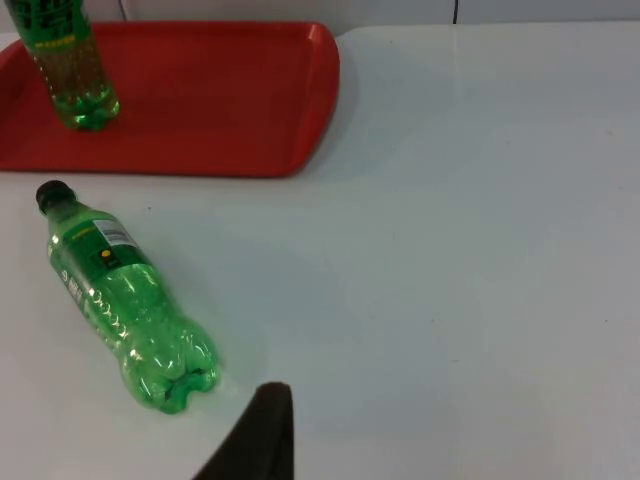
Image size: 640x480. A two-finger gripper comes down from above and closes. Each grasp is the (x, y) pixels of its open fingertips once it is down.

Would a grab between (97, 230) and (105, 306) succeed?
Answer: No

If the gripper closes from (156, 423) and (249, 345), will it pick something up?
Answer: No

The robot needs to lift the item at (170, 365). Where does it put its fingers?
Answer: [[58, 304], [156, 251]]

